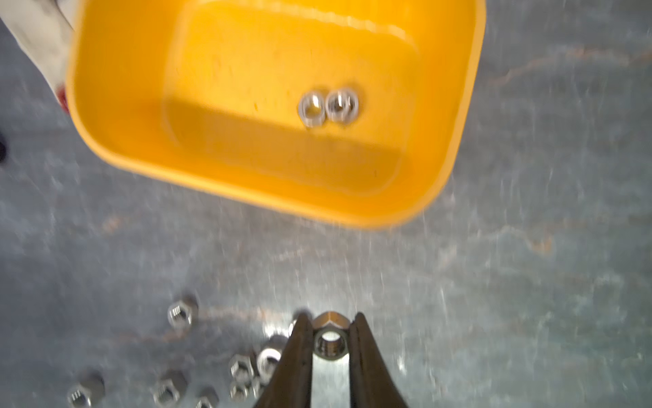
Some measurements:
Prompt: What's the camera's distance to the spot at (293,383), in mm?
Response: 63 millimeters.

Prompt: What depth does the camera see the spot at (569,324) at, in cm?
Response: 18.6 centimeters.

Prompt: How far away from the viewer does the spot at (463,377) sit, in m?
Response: 0.192 meters.

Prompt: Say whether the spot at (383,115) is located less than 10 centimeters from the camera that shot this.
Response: Nope.

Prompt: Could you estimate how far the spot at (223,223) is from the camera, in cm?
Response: 20.3 centimeters.

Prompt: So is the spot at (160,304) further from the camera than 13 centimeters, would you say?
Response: Yep.

